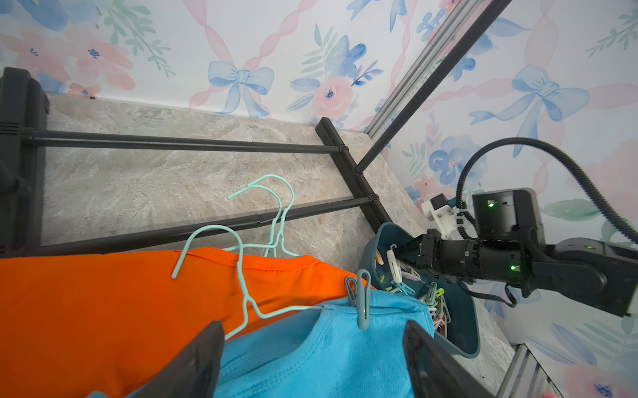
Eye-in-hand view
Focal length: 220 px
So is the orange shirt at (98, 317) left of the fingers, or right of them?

Left.

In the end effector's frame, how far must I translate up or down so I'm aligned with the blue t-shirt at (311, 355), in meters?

Down by 0.103m.

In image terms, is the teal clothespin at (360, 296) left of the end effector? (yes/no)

No.

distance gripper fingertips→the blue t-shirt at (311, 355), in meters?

Around 0.115m.

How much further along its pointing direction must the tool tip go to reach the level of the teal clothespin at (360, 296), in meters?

Around 0.117m.

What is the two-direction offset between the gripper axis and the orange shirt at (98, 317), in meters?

Left by 0.149m, then down by 0.048m.

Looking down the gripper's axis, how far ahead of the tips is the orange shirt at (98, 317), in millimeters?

Around 42mm.

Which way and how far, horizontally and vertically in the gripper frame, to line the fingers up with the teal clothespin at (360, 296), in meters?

Right by 0.051m, then down by 0.114m.

